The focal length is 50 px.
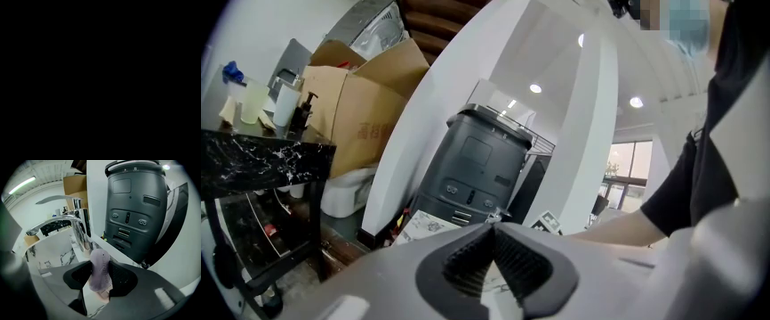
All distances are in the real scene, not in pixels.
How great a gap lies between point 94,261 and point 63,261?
30.9cm

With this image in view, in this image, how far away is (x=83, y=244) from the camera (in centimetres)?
12.5

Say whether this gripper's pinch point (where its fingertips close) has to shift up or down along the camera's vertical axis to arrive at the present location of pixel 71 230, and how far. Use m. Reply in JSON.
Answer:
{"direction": "up", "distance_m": 0.107}

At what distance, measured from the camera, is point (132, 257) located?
1.402 feet

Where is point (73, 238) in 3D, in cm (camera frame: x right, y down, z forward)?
(-15.0, -0.3, 24.3)

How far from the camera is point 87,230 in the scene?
0.362 feet

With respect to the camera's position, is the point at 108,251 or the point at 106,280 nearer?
the point at 106,280

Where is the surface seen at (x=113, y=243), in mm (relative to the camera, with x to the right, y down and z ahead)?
(144, 57, 548)

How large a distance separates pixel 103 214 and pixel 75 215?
65.6 cm

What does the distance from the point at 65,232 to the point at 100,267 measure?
0.940 feet

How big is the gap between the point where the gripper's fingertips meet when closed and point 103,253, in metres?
0.027

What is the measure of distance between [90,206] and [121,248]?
0.612 metres

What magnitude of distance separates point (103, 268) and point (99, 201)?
2.273 ft

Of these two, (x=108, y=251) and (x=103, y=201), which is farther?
(x=103, y=201)

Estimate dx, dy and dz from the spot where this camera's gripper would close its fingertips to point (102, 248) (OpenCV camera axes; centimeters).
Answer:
(1.2, -2.4, 3.7)

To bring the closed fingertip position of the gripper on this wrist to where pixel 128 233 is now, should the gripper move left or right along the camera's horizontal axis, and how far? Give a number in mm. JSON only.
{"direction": "right", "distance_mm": 236}

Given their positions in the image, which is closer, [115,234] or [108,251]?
[108,251]

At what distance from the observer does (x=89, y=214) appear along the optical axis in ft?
1.939

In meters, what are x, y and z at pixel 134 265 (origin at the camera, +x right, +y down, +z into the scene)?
(0.079, 0.064, 0.092)

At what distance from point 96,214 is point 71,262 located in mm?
593

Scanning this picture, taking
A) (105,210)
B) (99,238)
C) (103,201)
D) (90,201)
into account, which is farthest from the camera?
(105,210)

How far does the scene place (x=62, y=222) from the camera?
0.519m

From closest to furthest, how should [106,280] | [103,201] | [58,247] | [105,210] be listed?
[106,280], [58,247], [103,201], [105,210]

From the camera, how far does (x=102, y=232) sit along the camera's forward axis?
2.661 ft

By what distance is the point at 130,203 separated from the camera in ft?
0.811

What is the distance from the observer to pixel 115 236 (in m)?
0.489

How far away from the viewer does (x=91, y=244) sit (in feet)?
0.456
